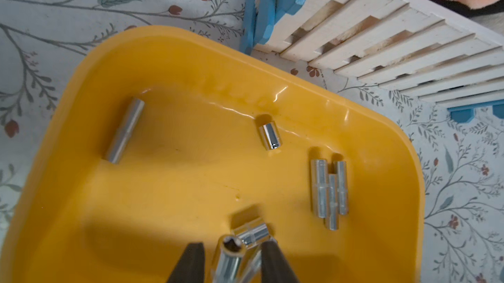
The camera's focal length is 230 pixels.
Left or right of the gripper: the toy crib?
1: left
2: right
2: right
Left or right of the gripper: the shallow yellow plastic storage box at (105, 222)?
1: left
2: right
1: left
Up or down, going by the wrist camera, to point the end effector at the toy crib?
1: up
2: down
1: up
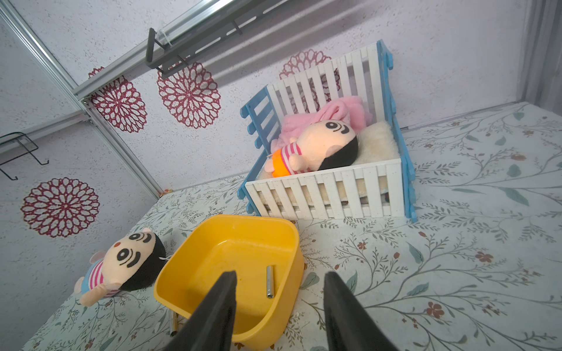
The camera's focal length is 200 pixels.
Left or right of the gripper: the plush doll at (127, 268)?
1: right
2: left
2: left
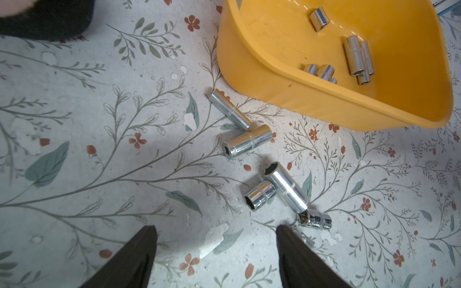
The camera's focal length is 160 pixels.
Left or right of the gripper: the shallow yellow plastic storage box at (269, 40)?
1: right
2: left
1: right
